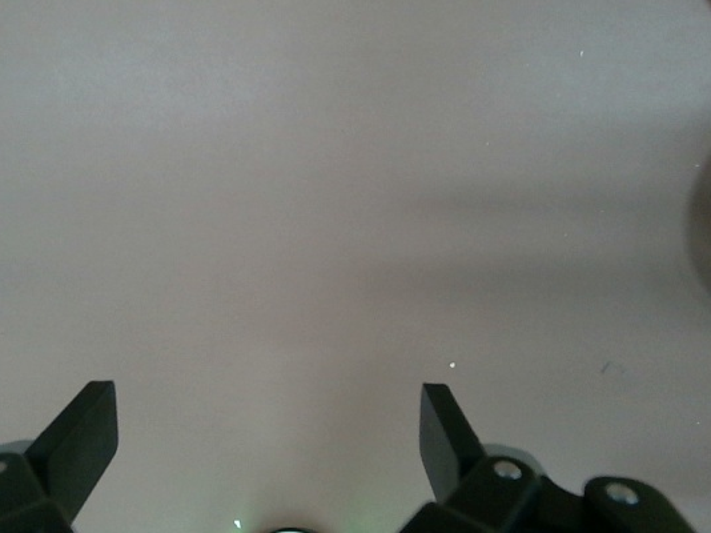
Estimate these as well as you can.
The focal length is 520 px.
Straight-line range from the fingertips to the shiny silver screw seen at 618,492: 3.9 inches.
